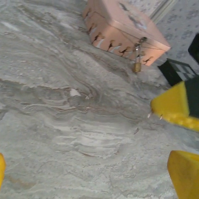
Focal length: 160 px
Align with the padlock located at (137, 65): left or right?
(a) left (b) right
(b) right
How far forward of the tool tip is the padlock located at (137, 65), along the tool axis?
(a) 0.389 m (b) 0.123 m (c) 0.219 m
(a) 0.389 m
